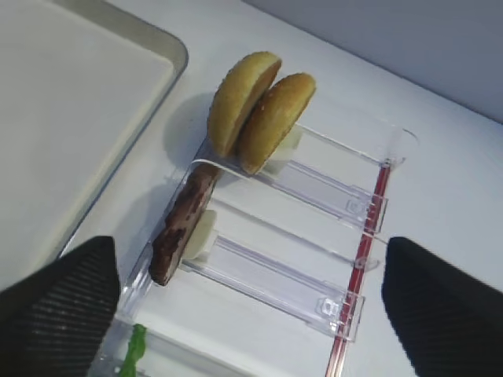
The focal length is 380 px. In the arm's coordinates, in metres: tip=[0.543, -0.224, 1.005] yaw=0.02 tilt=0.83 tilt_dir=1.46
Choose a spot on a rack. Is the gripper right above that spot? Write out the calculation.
Rack: pixel (314, 197)
Where the gripper would land: (212, 328)
Gap right in the image ≈ 0.091 m
Gap up in the image ≈ 0.117 m
Image right, in the arm's axes = (cos(yaw), sin(yaw)) = (cos(0.02), sin(0.02)) = (1.000, 0.020)
Image up, in the arm's axes = (-sin(yaw), cos(yaw)) = (-0.020, 1.000)
Move = gap right · image right + gap up · image up = 0.091 · (1.000, 0.020) + 0.117 · (-0.020, 1.000) = (0.089, 0.119) m
Target = tip + move = (0.543, -0.224) + (0.089, 0.119) = (0.632, -0.105) m
Distance to move = √(0.089² + 0.119²) = 0.149 m
Lined up (within 0.02 m)? 0.149 ≥ 0.02, so no
